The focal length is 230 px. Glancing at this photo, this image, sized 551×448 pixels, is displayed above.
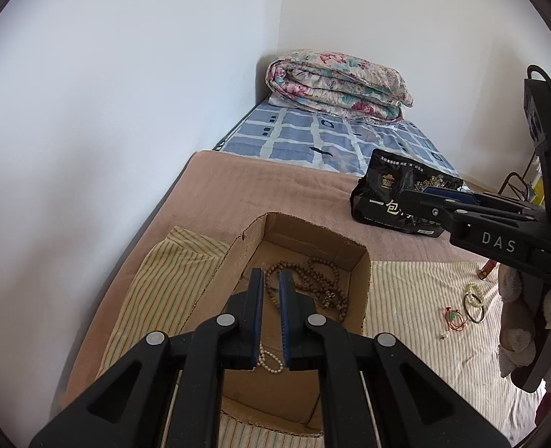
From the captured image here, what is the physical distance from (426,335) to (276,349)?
238 millimetres

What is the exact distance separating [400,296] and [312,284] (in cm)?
15.5

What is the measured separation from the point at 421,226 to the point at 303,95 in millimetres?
825

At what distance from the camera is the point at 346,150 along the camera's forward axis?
70.3 centimetres

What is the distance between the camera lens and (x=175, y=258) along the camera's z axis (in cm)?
32.5

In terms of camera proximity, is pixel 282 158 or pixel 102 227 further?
pixel 282 158

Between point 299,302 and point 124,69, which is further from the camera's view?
point 124,69

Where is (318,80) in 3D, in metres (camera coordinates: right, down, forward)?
(0.206, -0.670, 0.895)

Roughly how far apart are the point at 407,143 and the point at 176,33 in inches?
40.45

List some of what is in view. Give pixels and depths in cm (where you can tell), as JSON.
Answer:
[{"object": "folded floral quilt", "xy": [338, 86], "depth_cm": 90.3}, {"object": "small pale bead strand", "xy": [268, 362]}, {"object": "white wall", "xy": [103, 115], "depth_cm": 21.3}, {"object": "open cardboard box", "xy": [362, 281], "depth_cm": 28.1}, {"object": "brown wooden bead necklace", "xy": [320, 281]}]

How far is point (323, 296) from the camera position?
298mm

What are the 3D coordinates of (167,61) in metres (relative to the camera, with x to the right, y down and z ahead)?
(-0.197, -0.298, 0.303)

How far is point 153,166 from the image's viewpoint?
37.4 cm

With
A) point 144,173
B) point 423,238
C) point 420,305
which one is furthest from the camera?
point 423,238

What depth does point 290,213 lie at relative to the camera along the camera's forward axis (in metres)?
0.436

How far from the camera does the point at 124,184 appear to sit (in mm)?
304

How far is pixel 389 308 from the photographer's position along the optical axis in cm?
30.2

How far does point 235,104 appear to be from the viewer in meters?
0.742
